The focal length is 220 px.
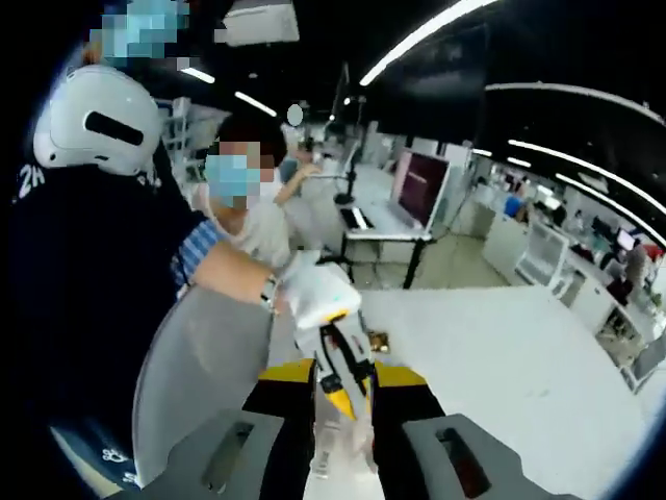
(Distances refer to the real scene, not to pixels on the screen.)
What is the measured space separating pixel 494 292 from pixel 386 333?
508mm

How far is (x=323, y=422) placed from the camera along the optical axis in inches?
10.92

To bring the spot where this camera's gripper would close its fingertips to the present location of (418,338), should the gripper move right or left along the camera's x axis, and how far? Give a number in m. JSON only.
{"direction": "right", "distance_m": 0.156}

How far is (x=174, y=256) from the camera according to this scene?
0.835ft

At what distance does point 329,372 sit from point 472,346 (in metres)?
0.398

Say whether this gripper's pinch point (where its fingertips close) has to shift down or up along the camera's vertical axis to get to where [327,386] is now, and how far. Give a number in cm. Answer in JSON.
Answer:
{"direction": "down", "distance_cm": 9.2}

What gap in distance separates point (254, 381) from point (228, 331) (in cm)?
10.2

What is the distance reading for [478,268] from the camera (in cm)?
255.5

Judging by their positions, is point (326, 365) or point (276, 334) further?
point (276, 334)

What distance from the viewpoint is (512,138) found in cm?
328.3

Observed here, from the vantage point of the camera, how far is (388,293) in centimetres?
60.8

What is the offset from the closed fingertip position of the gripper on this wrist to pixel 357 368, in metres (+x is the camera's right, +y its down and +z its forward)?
(0.003, 0.078, 0.122)

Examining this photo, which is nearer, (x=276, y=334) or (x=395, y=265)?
(x=276, y=334)

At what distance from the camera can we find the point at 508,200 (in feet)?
7.584

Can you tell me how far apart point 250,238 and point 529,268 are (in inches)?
82.34

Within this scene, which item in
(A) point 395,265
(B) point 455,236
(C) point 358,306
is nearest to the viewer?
(C) point 358,306

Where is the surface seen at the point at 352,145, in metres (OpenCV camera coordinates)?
(0.043, -0.750, 1.303)

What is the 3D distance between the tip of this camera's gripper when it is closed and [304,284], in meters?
0.103

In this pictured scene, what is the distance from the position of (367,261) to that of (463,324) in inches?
67.57

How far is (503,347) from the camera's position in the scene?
0.439m

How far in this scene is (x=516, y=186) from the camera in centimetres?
342.2

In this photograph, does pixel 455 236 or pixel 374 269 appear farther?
pixel 455 236

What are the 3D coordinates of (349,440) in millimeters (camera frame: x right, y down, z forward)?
(5, 273, 253)

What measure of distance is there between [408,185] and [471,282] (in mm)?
1952

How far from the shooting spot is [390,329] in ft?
1.583

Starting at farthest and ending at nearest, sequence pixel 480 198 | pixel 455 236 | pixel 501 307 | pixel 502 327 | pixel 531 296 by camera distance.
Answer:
pixel 455 236 > pixel 480 198 > pixel 531 296 > pixel 501 307 > pixel 502 327

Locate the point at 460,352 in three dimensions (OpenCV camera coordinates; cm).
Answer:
(26.4, 21.3, 42.7)
